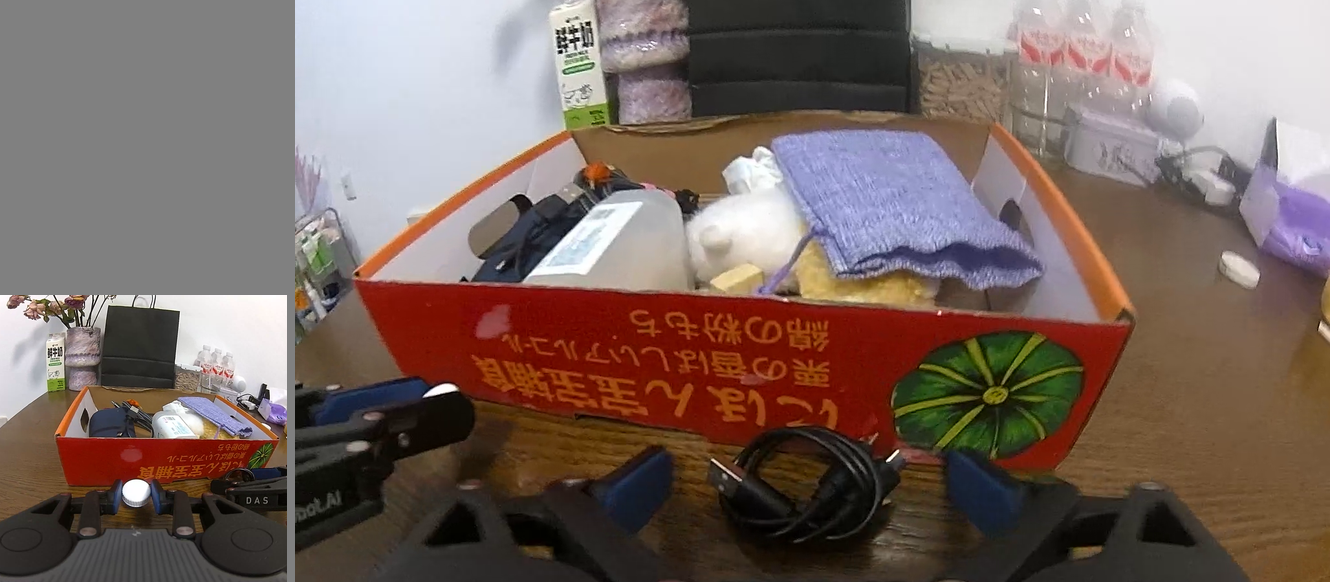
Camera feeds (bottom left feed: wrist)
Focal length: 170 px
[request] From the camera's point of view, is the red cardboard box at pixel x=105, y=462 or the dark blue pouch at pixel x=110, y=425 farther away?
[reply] I think the dark blue pouch.
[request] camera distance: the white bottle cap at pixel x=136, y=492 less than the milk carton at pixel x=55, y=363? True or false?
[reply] True.
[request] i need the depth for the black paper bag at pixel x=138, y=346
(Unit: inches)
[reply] Roughly 20.1 inches.
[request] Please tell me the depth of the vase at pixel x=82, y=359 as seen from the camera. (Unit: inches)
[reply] 19.6 inches or so.
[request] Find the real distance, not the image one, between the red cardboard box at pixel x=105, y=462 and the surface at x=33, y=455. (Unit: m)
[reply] About 0.152 metres.
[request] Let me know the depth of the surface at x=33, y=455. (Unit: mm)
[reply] Looks like 228 millimetres.
